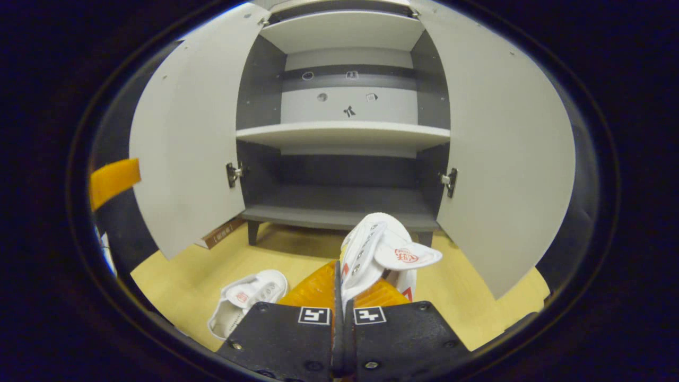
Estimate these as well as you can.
| line length the spot at pixel column 477, row 239 to the white shoe at column 382, row 249 | 17.0 cm |
| the shoe cabinet at column 339, row 203 vs the white shoe at column 382, row 249 farther | the shoe cabinet |
| the spot at pixel column 397, row 72 or the spot at pixel column 438, row 176 nearer camera | the spot at pixel column 438, row 176 |
| relative depth the spot at pixel column 318, row 189 wrt the spot at pixel column 278, row 209 | 15.6 cm |
| the spot at pixel column 338, row 129 depth estimate | 29.3 cm |
